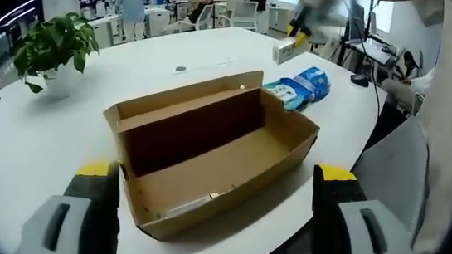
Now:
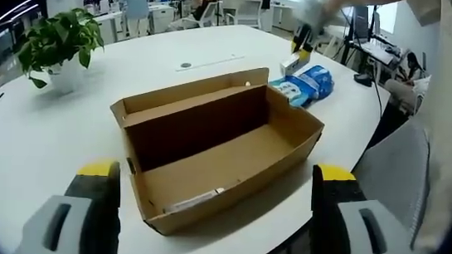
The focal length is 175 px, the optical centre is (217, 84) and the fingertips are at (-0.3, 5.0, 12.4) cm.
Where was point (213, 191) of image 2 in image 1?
[207, 197]
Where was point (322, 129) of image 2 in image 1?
[317, 132]
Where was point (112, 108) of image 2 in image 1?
[105, 113]
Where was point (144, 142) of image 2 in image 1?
[138, 147]
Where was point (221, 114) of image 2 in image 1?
[215, 118]
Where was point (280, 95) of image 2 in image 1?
[275, 98]
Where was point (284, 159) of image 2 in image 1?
[279, 163]
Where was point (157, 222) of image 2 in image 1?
[151, 228]
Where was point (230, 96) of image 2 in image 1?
[224, 100]
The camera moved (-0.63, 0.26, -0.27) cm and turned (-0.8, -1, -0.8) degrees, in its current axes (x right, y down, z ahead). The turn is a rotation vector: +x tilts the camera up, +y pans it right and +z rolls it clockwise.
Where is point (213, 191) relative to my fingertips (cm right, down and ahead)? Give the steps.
Same point in image 1: (207, 197)
Lens distortion: too large to triangulate
Depth by eye ≈ 21.4 cm
Right of the camera ≈ -0.5 cm
Down from the camera ≈ 15.1 cm
Offset = (right, down, depth) − fingertips = (-0.5, 15.1, 21.4) − (-0.3, 5.0, 12.4) = (-0.2, 10.1, 9.0) cm
Is that point where the fingertips would close? no
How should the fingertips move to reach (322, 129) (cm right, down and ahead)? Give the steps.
Same point in image 1: (317, 132)
Lens distortion: too large to triangulate
Depth by eye ≈ 24.3 cm
Right of the camera ≈ 17.2 cm
Down from the camera ≈ 7.3 cm
Offset = (right, down, depth) − fingertips = (17.2, 7.3, 24.3) − (-0.3, 5.0, 12.4) = (17.5, 2.3, 11.9) cm
Is that point where the fingertips would close? no
